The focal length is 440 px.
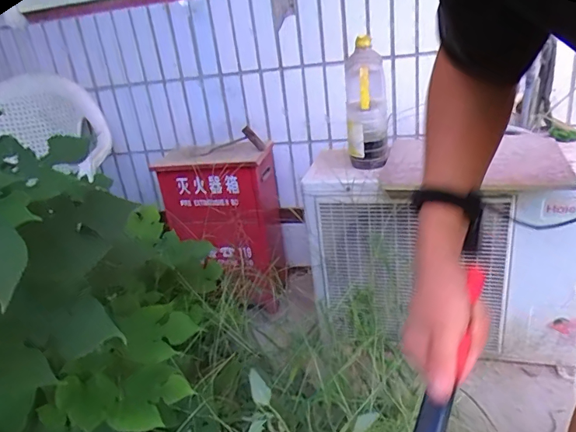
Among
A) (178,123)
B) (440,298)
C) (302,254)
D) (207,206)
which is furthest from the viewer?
(302,254)

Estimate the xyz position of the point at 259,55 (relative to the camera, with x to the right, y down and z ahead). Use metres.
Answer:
(-0.090, -0.503, 1.363)

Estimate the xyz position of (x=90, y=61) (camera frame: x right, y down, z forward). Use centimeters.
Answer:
(-64.4, -50.3, 141.8)

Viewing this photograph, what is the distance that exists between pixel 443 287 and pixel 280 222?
3.661 ft

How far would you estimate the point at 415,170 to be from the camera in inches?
41.47

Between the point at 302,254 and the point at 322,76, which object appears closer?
the point at 322,76

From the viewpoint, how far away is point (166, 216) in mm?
1317

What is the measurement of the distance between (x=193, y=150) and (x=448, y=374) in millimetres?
1241

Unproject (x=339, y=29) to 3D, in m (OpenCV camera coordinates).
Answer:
(0.153, -0.559, 1.301)

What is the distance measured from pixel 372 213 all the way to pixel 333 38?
1.900 feet

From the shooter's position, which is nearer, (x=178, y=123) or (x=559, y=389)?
(x=559, y=389)

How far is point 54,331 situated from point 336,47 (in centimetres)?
113.0

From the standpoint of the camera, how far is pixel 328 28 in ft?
4.277

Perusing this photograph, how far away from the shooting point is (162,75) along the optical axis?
1.443 meters

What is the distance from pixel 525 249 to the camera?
1034 millimetres

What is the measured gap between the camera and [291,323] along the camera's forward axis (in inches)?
58.22

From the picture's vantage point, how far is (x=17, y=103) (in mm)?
1304

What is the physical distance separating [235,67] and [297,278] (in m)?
0.735

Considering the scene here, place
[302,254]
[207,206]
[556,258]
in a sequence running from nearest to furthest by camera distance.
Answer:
[556,258] < [207,206] < [302,254]

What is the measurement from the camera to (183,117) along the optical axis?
1.482 meters

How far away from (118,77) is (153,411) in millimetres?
1205

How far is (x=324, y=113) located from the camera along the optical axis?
1.410m

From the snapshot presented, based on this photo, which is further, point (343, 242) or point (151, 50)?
point (151, 50)
